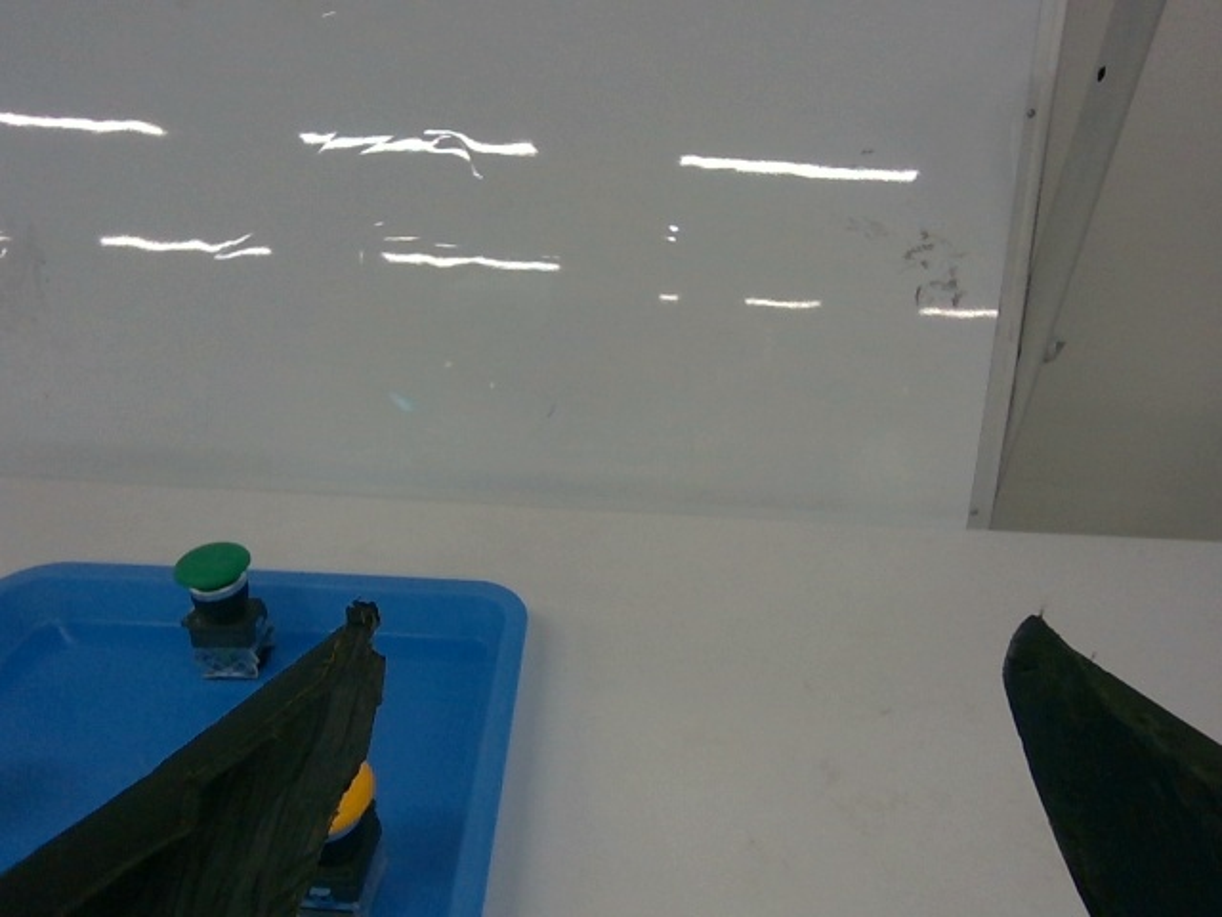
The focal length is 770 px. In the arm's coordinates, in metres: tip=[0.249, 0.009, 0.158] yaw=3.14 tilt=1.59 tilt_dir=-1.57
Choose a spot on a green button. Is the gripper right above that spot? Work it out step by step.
Green button: pixel (214, 572)
Spot straight below the gripper: below the image
Offset right in the image ≈ -0.218 m
Offset up in the image ≈ 0.247 m
Image right, in the arm's axes = (cos(yaw), sin(yaw)) = (cos(3.14), sin(3.14)) = (-1.000, 0.002)
Image up, in the arm's axes = (-sin(yaw), cos(yaw)) = (-0.002, -1.000)
Move = offset right × image right + offset up × image up = -0.218 × (-1.000, 0.002) + 0.247 × (-0.002, -1.000) = (0.218, -0.247) m
Target = tip + move = (0.249, 0.009) + (0.218, -0.247) = (0.467, -0.238) m
Length of the move = √(0.218² + (-0.247)²) = 0.329 m
Lined up (within 0.02 m)? 0.329 ≥ 0.02, so no
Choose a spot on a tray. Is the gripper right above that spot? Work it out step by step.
Tray: pixel (501, 629)
Spot straight below the gripper: below the image
Offset right in the image ≈ -0.076 m
Offset up in the image ≈ 0.281 m
Image right, in the arm's axes = (cos(yaw), sin(yaw)) = (cos(3.14), sin(3.14)) = (-1.000, 0.002)
Image up, in the arm's axes = (-sin(yaw), cos(yaw)) = (-0.002, -1.000)
Move = offset right × image right + offset up × image up = -0.076 × (-1.000, 0.002) + 0.281 × (-0.002, -1.000) = (0.075, -0.281) m
Target = tip + move = (0.249, 0.009) + (0.075, -0.281) = (0.324, -0.272) m
Length of the move = √(0.075² + (-0.281)²) = 0.291 m
Lined up (within 0.02 m)? 0.291 ≥ 0.02, so no
